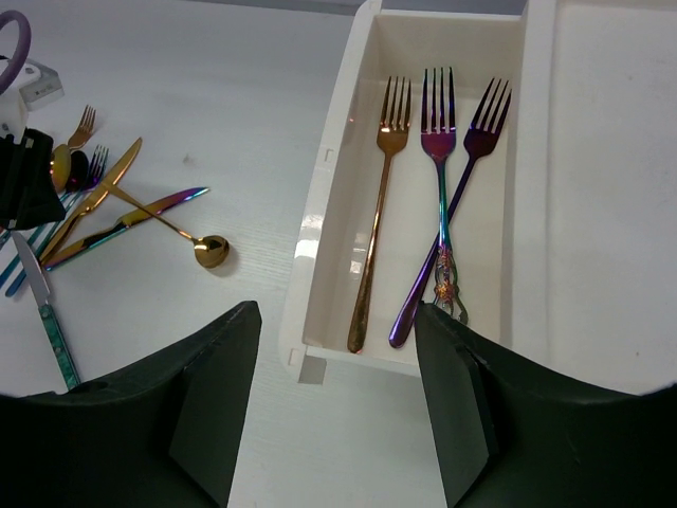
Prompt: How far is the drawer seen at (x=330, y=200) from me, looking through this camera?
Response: 9.9in.

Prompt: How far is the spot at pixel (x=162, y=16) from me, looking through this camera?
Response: 24.0in.

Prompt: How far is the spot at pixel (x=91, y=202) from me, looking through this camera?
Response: 20.4in.

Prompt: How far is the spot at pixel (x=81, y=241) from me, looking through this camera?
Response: 19.8in.

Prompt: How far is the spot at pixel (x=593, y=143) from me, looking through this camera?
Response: 8.8in.

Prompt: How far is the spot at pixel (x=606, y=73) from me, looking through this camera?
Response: 9.3in.

